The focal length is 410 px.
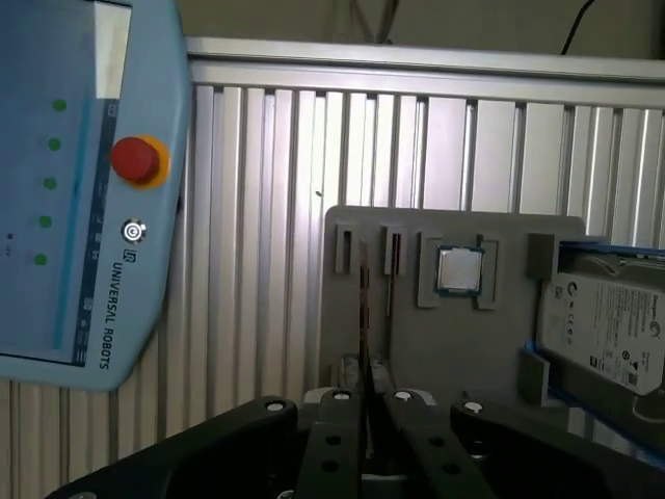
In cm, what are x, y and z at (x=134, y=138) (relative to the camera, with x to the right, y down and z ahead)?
(-13.0, -7.6, 26.7)

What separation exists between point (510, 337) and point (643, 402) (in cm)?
11.2

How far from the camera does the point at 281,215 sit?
32.5 cm

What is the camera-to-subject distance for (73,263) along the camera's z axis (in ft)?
0.969

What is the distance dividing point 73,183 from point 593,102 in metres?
0.402

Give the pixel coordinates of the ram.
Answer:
(365, 307)

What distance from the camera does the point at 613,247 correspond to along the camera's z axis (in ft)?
0.837

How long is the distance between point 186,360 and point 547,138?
0.342 meters

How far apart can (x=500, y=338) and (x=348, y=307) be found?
125mm

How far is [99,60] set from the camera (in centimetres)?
28.3

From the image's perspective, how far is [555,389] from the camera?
299mm

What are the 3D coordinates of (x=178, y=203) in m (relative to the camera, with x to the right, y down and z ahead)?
(-0.122, -0.040, 0.322)

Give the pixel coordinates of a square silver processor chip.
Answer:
(458, 270)

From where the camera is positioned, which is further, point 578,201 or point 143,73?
point 578,201

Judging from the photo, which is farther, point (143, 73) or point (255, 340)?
point (255, 340)

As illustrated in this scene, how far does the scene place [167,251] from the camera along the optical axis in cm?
29.8

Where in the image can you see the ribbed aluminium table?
(269, 209)

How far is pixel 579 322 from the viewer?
277 mm

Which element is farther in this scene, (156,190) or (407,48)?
(407,48)

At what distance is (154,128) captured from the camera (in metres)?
0.285

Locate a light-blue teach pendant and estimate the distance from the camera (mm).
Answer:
[83, 187], 290 mm
